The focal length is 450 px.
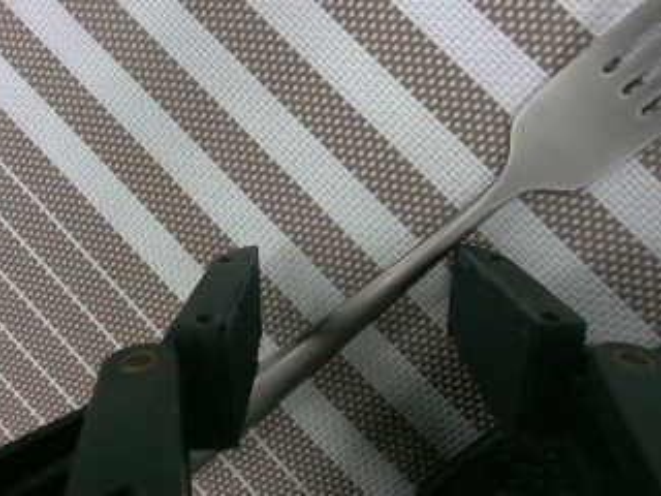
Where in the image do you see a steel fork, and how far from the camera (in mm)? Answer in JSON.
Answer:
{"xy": [544, 156], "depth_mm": 100}

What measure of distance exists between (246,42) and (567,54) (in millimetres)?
74

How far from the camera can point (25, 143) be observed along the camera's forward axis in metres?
0.125

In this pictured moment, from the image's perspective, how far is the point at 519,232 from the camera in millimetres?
104

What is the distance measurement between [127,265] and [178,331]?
67mm

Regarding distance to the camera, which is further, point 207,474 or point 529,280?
point 207,474

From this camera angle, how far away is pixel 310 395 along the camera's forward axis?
4.60 inches

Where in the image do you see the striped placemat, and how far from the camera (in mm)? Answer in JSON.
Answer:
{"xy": [89, 187], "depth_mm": 123}

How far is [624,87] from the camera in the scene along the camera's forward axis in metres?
0.097

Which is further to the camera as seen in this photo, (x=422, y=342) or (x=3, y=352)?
(x=3, y=352)

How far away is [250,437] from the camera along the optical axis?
12.2 cm

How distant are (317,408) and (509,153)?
78 mm

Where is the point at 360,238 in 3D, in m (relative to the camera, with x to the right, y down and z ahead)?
(0.007, -0.002, 0.111)

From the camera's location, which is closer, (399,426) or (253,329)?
(253,329)

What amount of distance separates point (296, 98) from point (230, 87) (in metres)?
0.018

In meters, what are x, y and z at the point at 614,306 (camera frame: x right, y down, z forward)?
(0.064, 0.013, 0.101)

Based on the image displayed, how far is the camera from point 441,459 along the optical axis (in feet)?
0.370

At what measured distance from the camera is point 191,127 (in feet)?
0.380

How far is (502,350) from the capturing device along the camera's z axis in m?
0.073
